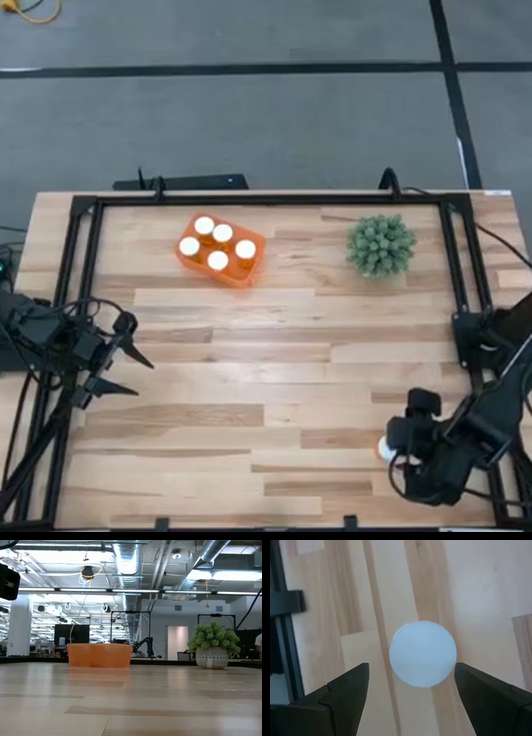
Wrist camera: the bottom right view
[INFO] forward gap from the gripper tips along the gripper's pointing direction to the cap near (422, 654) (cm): 1.3
